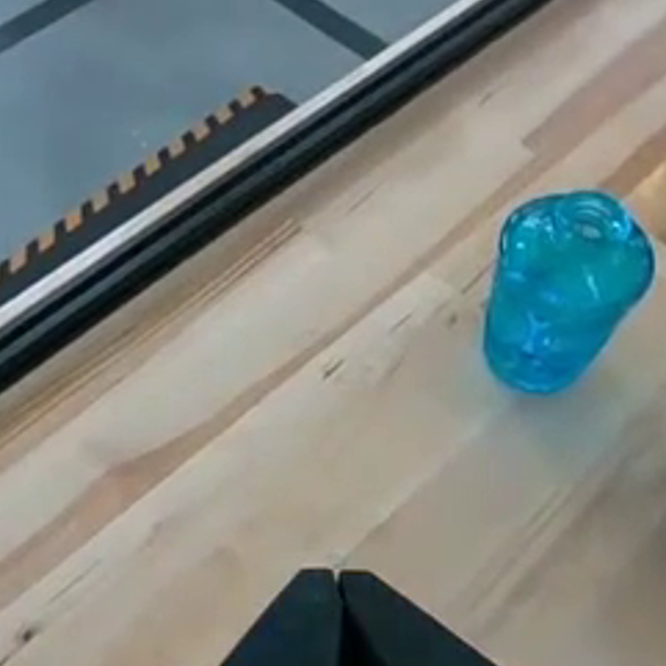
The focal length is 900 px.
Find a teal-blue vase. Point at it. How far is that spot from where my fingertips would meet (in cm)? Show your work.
Where the fingertips would meet: at (346, 612), depth ≈ 11.0 cm
Teal-blue vase: at (573, 250), depth ≈ 38.9 cm
Ahead = object depth − fingertip depth = 38.9 − 11.0 = 27.9 cm
Right of the fingertips ≈ 12.5 cm
Down from the fingertips ≈ -10.9 cm
Distance = √(ahead² + right² + down²) = √(27.9² + 12.5² + (-10.9)²) = 32.5 cm
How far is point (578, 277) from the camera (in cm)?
38.9
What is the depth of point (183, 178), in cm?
169.9
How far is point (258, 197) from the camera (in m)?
0.517
